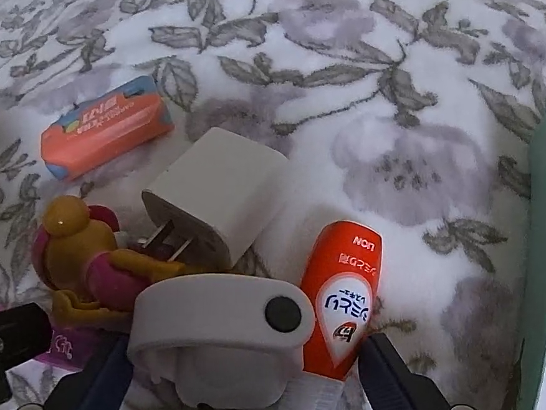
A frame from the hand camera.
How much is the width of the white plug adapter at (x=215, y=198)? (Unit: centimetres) It measures about 4.1 centimetres.
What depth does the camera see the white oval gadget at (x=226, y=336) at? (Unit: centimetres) About 8.9 centimetres from the camera.
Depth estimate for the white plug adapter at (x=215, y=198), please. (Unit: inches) That's 5.2 inches.
